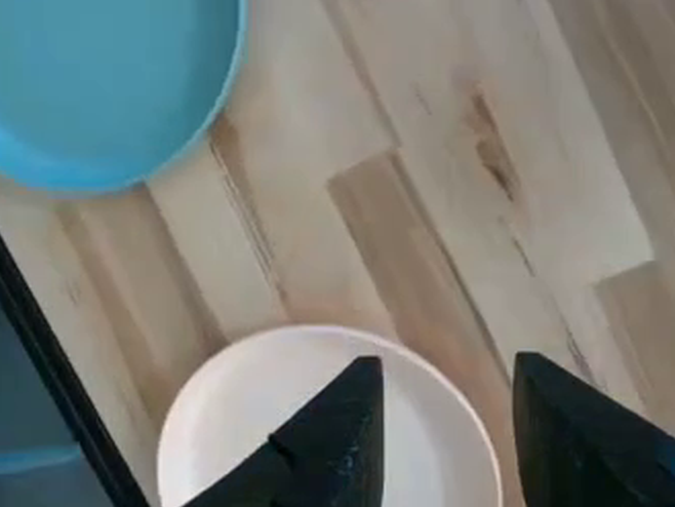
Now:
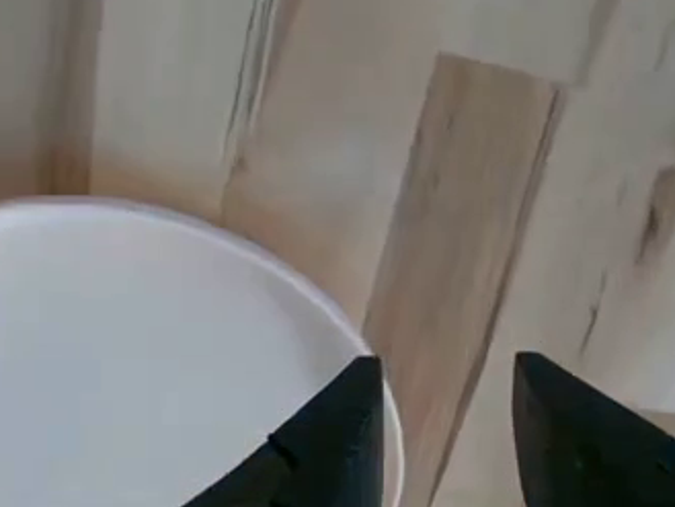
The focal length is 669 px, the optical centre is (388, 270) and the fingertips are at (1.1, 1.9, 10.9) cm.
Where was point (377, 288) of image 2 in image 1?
[389, 309]
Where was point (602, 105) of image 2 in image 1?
[415, 144]
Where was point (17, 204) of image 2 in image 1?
[206, 362]
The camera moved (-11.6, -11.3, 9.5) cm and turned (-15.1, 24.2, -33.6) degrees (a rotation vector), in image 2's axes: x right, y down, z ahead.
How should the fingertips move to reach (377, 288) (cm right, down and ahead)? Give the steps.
Match in image 1: (389, 309)
Lens distortion: small
Corrected for the turn = (389, 309) rotated by (15.1, -24.2, 33.6) degrees = (131, 38)
Disparity in y = 38 - 288 = -250 px
Pixels from centre = 38 - 270 = -232 px
Depth = (focal length · move down - pixels from centre · move ahead) / disparity = (669 · (-11.3) - (-232) · 9.5) / (-250) = (-7559.7 - (-2204)) / (-250) = -5355.7 / (-250) = 21.4 cm
Right of the camera = (x - centre x) · depth / focal length = (377 - 388) · 21.4 / 669 = -0.4 cm
Down from the camera = (y - centre y) · depth / focal length = (288 - 270) · 21.4 / 669 = 0.6 cm
Offset = (right, down, depth) - fingertips = (-0.4, 0.6, 21.4) - (1.1, 1.9, 10.9) = (-1.5, -1.3, 10.5) cm
Between the fingers? no
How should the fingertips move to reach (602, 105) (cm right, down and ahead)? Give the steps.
Match in image 1: (415, 144)
Lens distortion: small
Corrected for the turn = (415, 144) rotated by (15.1, -24.2, 33.6) degrees = (260, -102)
Disparity in x = 260 - 602 = -342 px
Pixels from centre = 260 - 388 = -128 px
Depth = (focal length · move right - pixels from centre · move ahead) / disparity = (669 · (-11.6) - (-128) · 9.5) / (-342) = (-7760.4 - (-1216)) / (-342) = -6544.4 / (-342) = 19.1 cm
Right of the camera = (x - centre x) · depth / focal length = (602 - 388) · 19.1 / 669 = 6.1 cm
Down from the camera = (y - centre y) · depth / focal length = (105 - 270) · 19.1 / 669 = -4.7 cm
Offset = (right, down, depth) - fingertips = (6.1, -4.7, 19.1) - (1.1, 1.9, 10.9) = (5.0, -6.6, 8.2) cm
Between the fingers? no
